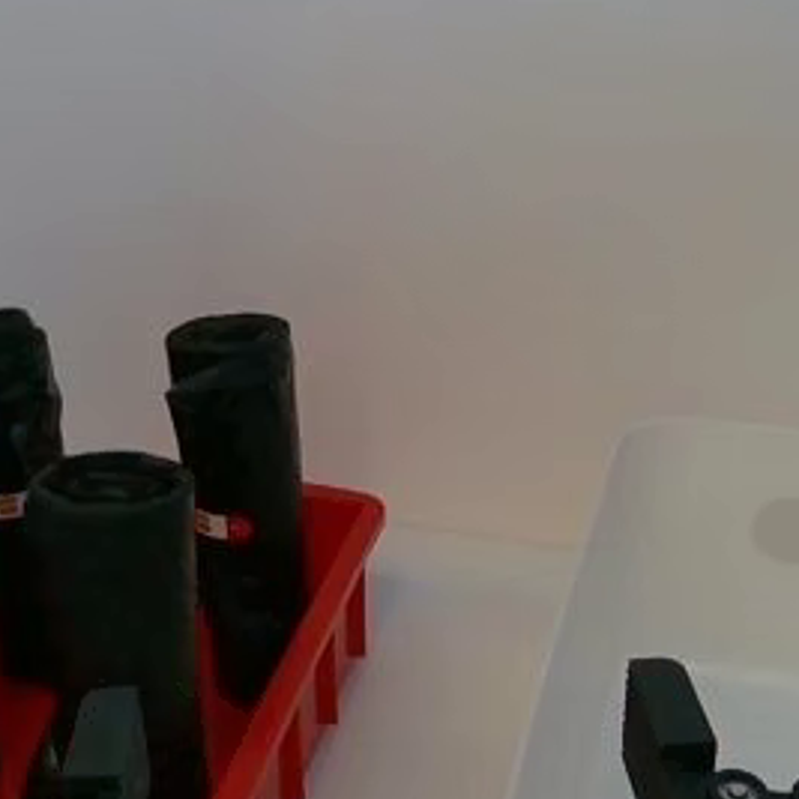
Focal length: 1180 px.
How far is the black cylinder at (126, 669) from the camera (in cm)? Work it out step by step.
Real span ≈ 4.2 cm
Opposite edges: (51, 674), (194, 666)
Apparent span = √((194 - 51)² + (674 - 666)²) = 143 px
Distance = focal length · real span / apparent span = 1180 · 4.2 / 143 = 34.7 cm
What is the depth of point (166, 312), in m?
0.63
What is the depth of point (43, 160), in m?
0.61
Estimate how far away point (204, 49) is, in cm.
56.4
